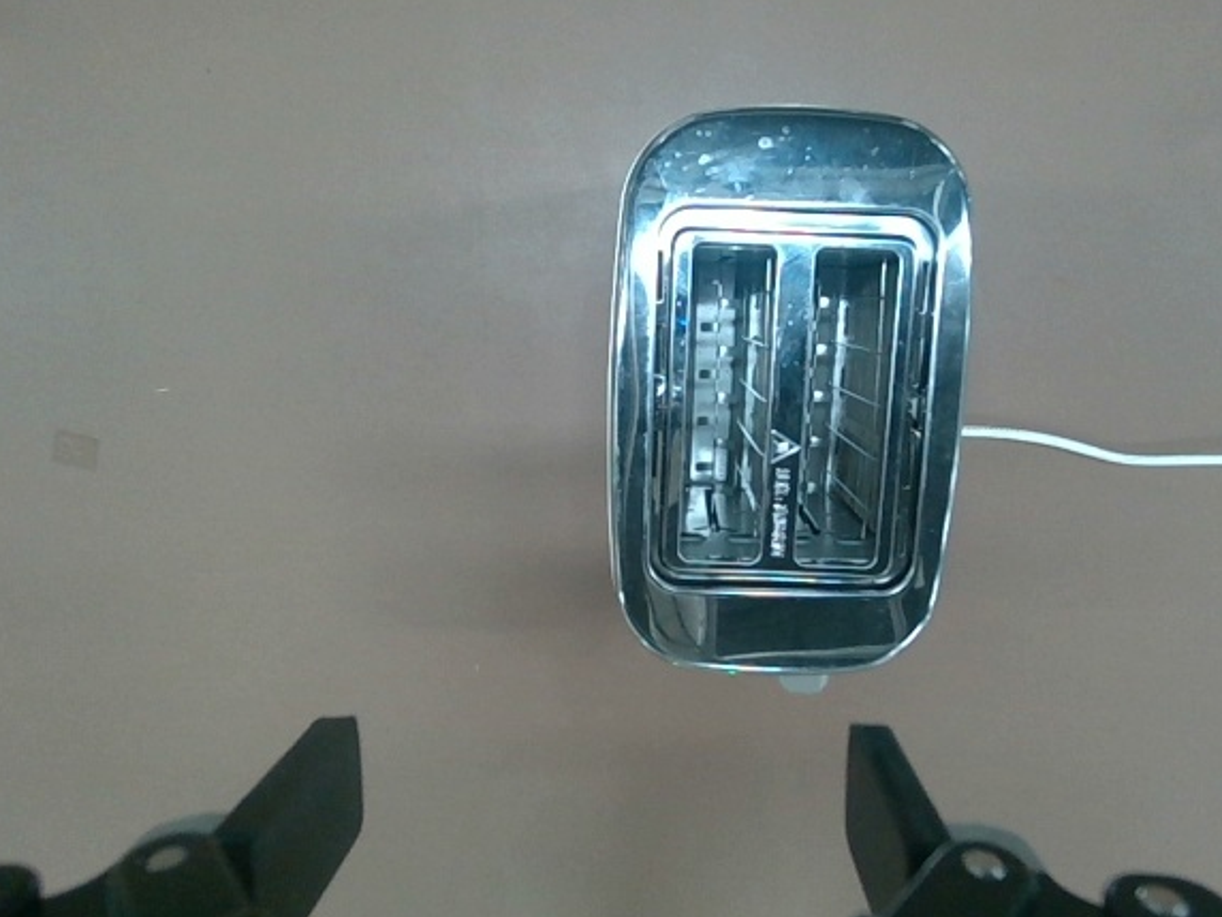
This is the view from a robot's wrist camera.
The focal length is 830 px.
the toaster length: 24.4 centimeters
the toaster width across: 15.4 centimeters
